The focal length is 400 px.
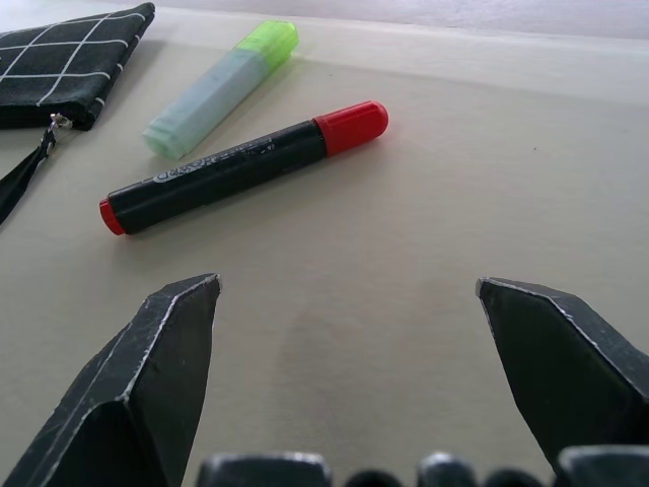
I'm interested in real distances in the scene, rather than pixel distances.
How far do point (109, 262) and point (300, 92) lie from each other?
0.415 ft

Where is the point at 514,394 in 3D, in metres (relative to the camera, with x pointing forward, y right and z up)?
(0.083, 0.041, -0.032)

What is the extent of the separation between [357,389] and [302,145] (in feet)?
0.330

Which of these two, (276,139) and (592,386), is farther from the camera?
(276,139)

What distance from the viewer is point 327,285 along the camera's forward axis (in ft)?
0.451

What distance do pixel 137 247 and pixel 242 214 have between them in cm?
4.5

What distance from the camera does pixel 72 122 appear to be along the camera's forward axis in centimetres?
22.3

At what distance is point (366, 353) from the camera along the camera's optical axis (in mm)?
120

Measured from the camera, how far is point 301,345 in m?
0.124

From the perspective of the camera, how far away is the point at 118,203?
16.0 cm

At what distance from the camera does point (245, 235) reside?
16.0 cm

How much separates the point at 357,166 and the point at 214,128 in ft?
0.265

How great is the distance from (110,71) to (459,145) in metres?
0.206

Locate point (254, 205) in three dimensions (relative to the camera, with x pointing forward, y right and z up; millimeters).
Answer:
(170, -28, 16)

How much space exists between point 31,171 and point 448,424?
22.1cm

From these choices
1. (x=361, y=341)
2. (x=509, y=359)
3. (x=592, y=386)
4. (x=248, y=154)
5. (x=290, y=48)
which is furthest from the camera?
(x=290, y=48)

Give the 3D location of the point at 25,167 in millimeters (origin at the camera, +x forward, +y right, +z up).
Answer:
(200, -149, 38)

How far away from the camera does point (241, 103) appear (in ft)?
0.705

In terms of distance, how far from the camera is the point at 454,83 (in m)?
0.199

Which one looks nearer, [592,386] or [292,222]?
[592,386]

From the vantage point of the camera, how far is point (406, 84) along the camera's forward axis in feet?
0.670

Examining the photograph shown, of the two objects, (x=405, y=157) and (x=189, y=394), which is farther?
(x=405, y=157)

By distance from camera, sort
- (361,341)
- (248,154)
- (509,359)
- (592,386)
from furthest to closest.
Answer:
(248,154) → (361,341) → (509,359) → (592,386)
